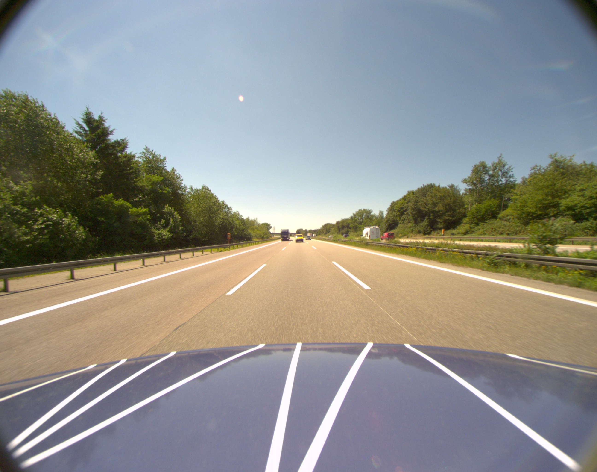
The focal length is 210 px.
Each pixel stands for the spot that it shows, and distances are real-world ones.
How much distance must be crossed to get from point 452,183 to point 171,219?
2063 inches

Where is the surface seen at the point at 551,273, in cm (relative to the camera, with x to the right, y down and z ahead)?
(817, 115, 681)

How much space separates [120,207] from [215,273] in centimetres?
1472

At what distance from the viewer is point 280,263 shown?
1280 centimetres

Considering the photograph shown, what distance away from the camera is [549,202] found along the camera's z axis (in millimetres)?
27396

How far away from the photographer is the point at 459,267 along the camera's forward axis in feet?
30.3

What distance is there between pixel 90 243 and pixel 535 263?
25095mm

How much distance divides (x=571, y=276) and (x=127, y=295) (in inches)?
528

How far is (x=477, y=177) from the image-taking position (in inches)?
1596

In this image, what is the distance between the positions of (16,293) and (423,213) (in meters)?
61.0

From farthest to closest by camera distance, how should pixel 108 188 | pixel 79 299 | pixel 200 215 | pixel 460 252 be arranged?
pixel 200 215 > pixel 108 188 > pixel 460 252 > pixel 79 299

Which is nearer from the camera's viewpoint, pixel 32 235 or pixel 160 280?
pixel 160 280

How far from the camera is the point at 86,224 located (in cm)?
1753

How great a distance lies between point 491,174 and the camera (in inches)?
1581

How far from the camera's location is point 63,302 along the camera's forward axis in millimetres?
5949

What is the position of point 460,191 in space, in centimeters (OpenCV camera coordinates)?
(3480, -1019, 4550)

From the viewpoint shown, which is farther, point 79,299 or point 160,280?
point 160,280

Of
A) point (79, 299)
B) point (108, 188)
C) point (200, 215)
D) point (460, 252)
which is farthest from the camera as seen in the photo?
point (200, 215)

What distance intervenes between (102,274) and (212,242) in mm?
24689

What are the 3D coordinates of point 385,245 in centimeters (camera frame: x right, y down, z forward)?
(821, 67, 2015)

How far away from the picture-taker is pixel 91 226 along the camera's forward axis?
17.7 m

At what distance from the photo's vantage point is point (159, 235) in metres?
22.3
